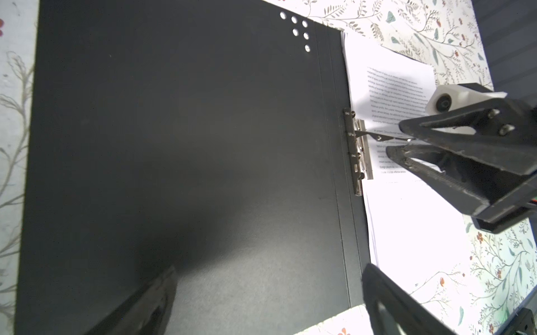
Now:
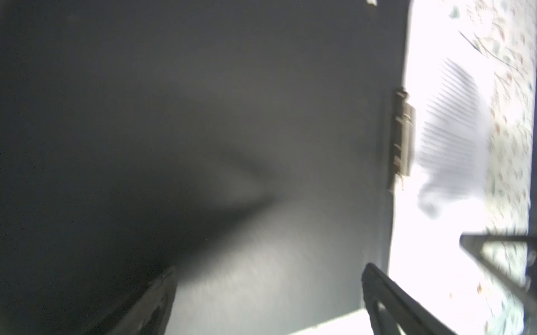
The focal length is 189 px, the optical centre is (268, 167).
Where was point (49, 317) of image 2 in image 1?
[145, 268]
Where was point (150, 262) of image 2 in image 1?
[200, 228]
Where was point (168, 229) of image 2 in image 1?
[208, 205]
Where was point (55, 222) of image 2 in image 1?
[141, 206]
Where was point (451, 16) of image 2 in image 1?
[388, 21]
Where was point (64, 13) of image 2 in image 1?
[132, 81]
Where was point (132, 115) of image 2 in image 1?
[176, 133]
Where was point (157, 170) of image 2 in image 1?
[196, 166]
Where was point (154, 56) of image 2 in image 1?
[183, 95]
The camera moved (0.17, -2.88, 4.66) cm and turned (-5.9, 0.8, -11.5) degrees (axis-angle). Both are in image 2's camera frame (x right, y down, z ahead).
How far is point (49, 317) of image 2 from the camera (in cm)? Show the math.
Match in image 1: (145, 268)
Lens distortion: small, but non-square pixels can throw off triangulation
Depth ≈ 8.1 cm
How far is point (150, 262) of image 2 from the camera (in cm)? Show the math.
Match in image 1: (200, 228)
Lens distortion: small, but non-square pixels can throw off triangulation
Depth ≈ 9.7 cm
